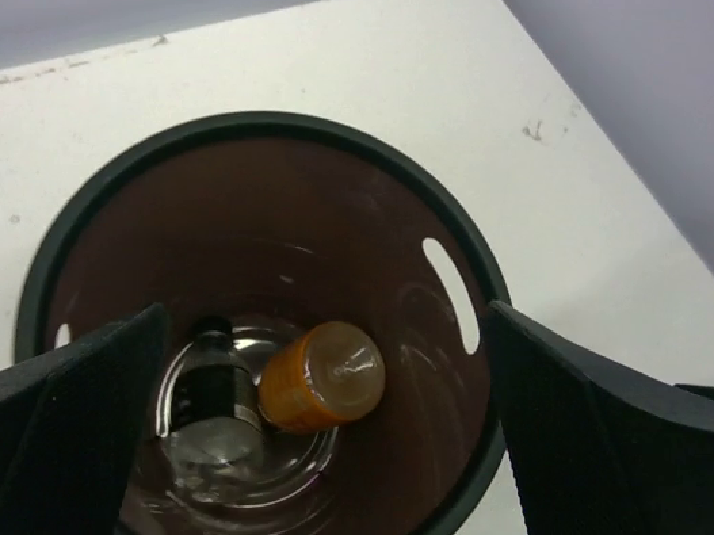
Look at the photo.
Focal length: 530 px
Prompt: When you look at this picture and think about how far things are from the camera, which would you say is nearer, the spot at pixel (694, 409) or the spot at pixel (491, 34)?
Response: The spot at pixel (694, 409).

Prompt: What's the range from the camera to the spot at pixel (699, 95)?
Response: 58.8 centimetres.

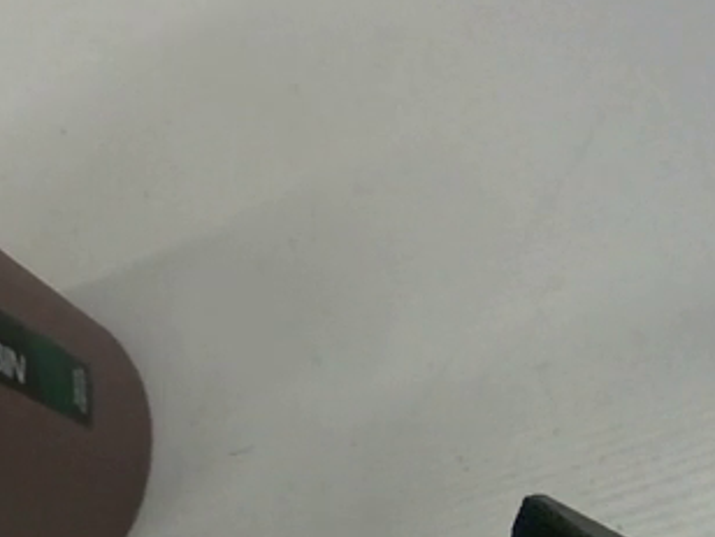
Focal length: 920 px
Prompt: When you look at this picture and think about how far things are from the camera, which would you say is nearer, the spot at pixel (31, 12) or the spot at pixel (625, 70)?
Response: The spot at pixel (625, 70).

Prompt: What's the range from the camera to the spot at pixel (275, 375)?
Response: 40.2 centimetres.

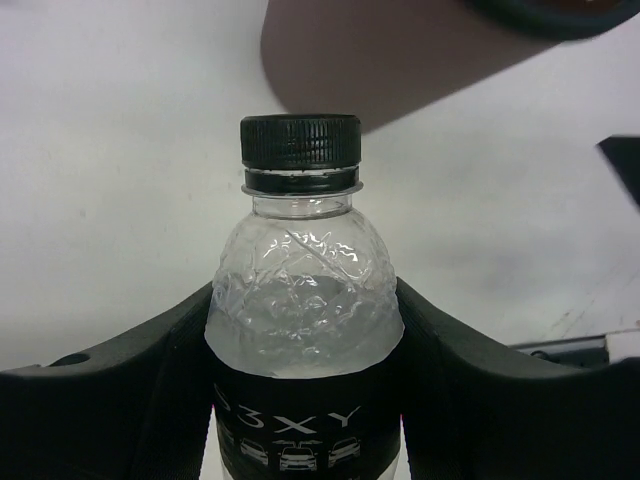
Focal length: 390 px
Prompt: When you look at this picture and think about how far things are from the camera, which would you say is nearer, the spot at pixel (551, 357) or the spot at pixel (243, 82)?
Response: The spot at pixel (243, 82).

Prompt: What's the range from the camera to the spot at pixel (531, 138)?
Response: 48.0 centimetres.

